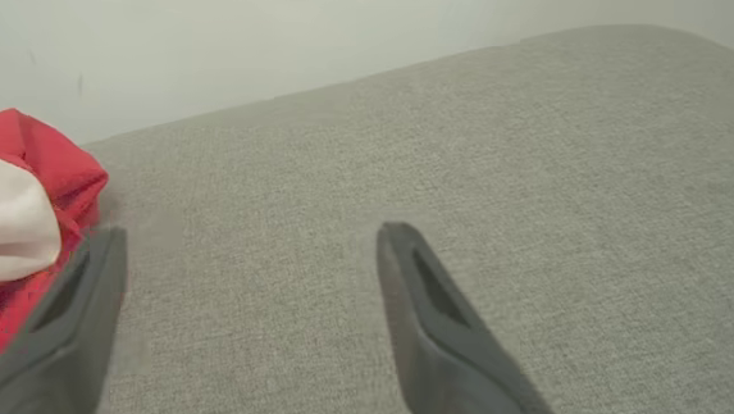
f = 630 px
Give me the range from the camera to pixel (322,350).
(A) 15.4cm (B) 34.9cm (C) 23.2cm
(C)
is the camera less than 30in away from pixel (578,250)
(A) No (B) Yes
(B)
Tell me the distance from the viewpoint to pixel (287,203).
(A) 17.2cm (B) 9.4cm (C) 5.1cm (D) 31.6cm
(D)
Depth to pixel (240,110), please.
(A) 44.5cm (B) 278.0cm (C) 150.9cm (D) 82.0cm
(A)
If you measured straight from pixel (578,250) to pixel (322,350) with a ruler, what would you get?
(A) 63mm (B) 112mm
(B)
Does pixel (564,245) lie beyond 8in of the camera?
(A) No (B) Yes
(B)
